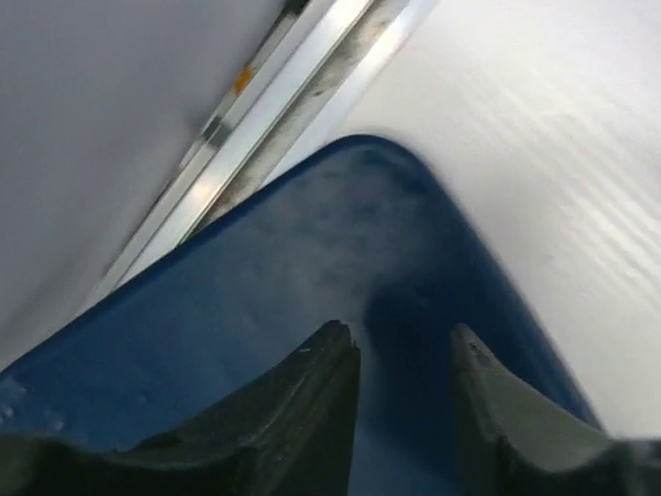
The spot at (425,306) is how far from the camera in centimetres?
roughly 16.4 cm

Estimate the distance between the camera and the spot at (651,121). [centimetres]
roughly 14.6 cm

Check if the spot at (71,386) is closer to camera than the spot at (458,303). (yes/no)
no

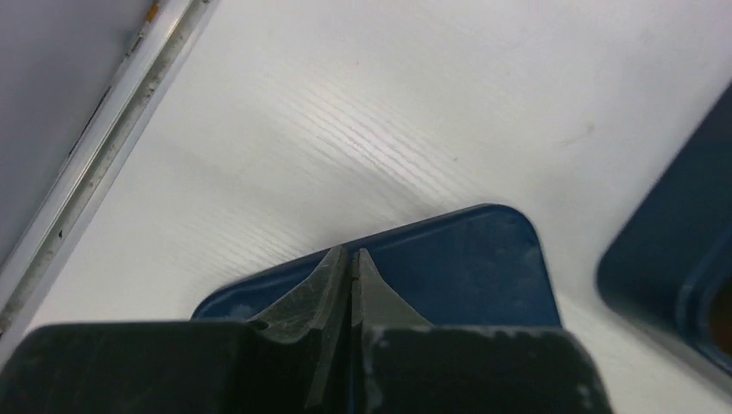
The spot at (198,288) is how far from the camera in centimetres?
roughly 19.7 cm

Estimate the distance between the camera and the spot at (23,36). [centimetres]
roughly 16.3 cm

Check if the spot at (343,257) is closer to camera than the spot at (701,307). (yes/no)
yes

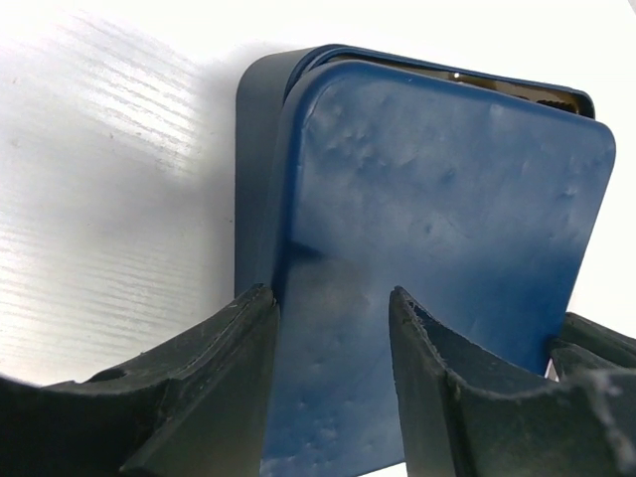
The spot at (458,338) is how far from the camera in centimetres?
roughly 9.4 cm

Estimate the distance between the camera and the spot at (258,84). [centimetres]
roughly 17.3 cm

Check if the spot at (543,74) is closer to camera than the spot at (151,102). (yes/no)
no

